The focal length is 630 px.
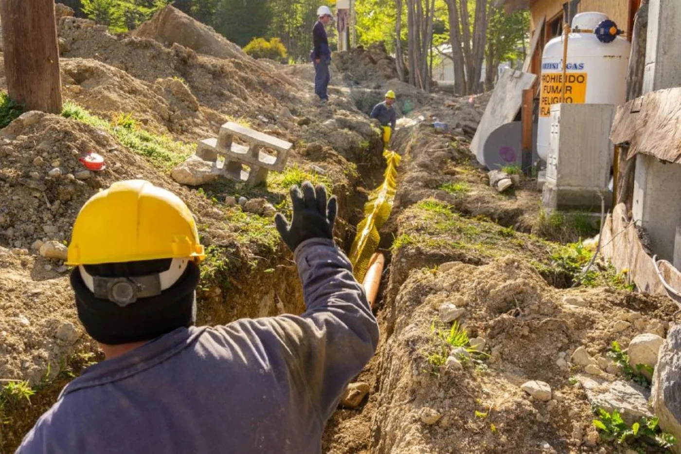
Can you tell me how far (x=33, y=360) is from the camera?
3701 millimetres

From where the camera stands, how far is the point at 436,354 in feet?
11.7

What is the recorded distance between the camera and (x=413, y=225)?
6691mm

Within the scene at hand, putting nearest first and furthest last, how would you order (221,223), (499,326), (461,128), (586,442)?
1. (586,442)
2. (499,326)
3. (221,223)
4. (461,128)

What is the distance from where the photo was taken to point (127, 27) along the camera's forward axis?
2666 centimetres

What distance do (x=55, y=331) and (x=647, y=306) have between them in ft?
12.3

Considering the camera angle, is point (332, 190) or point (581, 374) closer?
point (581, 374)

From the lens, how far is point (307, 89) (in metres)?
17.5

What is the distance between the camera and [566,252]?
574 cm

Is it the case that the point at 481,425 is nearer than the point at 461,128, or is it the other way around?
the point at 481,425

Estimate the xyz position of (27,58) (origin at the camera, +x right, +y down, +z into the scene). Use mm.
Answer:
(-3111, -1680, 6227)

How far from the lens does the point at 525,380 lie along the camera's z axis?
3.44m

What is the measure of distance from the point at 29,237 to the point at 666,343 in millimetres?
4475

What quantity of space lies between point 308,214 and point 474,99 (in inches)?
716

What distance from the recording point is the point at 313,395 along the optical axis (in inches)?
67.4

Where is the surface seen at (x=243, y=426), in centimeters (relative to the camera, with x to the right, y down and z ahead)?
(-23, 48, 151)

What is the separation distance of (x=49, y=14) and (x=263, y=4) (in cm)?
3143

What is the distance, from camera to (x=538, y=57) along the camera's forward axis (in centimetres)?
1405

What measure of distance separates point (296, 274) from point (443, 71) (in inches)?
2024

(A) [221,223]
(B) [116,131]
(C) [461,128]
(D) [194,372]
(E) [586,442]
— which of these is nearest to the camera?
(D) [194,372]

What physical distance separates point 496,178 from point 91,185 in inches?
217

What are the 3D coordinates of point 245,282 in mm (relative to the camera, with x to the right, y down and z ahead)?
(-817, 476, 5371)

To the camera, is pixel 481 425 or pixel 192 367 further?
pixel 481 425
